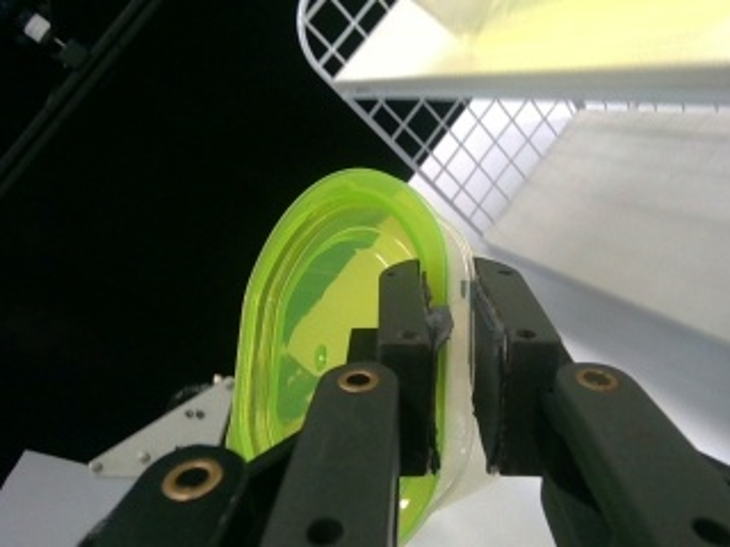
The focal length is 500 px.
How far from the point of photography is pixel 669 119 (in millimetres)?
351

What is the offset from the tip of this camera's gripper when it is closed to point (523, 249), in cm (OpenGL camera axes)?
(10.9, 2.5, -27.6)

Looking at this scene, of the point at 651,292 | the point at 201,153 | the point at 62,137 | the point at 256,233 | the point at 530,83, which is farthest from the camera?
the point at 256,233

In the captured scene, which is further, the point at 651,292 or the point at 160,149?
the point at 160,149

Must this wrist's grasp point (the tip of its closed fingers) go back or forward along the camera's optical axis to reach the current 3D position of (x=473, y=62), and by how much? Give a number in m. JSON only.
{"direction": "forward", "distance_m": 0.092}

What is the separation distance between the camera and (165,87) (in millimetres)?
1055

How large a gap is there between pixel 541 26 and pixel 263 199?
1079 millimetres

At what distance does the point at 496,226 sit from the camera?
0.43 m

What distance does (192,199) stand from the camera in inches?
45.43

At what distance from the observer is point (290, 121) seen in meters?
1.17

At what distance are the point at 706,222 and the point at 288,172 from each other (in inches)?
40.28

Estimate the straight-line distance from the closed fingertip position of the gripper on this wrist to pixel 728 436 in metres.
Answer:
0.22

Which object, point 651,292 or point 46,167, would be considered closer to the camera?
point 651,292

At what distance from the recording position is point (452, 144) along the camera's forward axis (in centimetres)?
59.5

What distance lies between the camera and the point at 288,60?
1125 mm

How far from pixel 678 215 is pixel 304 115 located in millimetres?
996

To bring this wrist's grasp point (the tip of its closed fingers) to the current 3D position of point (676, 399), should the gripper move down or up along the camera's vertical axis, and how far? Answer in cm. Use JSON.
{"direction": "down", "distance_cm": 6.5}

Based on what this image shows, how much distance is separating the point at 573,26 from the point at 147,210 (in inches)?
43.77

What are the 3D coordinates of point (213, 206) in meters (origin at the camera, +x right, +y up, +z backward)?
(-0.348, 0.156, -1.176)

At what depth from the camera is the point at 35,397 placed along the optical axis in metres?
1.19

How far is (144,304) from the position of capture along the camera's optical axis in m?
1.20

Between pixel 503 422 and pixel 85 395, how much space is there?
1.37 m

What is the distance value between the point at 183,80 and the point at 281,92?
206mm

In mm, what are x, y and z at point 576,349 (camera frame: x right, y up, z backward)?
(143, -52, -325)

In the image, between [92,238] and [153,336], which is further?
[153,336]

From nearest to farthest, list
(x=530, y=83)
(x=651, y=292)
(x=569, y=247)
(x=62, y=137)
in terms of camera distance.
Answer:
(x=530, y=83) → (x=651, y=292) → (x=569, y=247) → (x=62, y=137)

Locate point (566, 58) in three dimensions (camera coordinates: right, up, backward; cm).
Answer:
(6.6, 7.0, -15.6)
